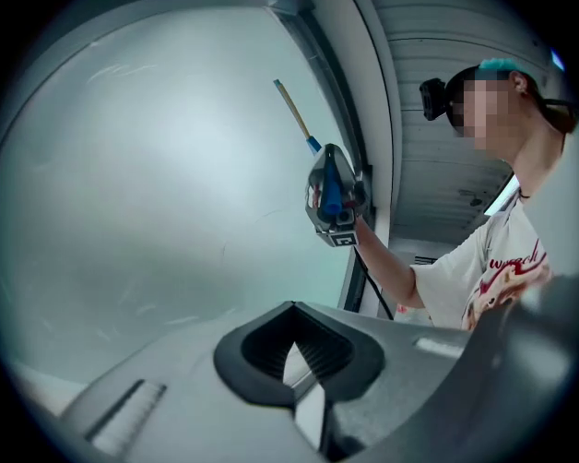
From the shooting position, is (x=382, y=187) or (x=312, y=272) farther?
(x=382, y=187)

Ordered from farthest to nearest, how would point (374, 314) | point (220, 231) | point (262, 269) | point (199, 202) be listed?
point (374, 314) → point (262, 269) → point (220, 231) → point (199, 202)

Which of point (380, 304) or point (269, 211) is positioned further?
point (380, 304)

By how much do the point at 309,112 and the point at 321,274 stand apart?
2.470 ft

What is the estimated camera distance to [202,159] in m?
0.210

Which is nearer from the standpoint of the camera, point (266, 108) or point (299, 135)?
point (266, 108)

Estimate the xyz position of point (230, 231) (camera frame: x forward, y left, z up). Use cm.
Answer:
(27.5, 12.3, -0.1)

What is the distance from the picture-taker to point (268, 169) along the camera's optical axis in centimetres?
34.1

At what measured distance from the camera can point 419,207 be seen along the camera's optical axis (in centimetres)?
200.4

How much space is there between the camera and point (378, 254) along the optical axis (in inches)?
11.34

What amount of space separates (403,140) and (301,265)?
1894mm

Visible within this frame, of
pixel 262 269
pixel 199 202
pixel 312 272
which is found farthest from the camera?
pixel 312 272

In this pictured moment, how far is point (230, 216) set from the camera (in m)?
0.274

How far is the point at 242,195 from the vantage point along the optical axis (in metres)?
0.291

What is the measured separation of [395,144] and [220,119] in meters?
1.747

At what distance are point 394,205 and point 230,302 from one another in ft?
8.883

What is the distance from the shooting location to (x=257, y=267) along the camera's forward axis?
0.343 metres

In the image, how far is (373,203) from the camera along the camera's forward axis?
6.829 feet

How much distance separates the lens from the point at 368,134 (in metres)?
1.115

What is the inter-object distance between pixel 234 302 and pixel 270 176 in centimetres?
32.5

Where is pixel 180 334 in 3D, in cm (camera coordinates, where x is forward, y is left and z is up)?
(18.8, 21.0, -19.6)

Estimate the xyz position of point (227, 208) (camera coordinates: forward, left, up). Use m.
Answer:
(0.265, 0.126, 0.046)

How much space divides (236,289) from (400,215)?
3295 mm
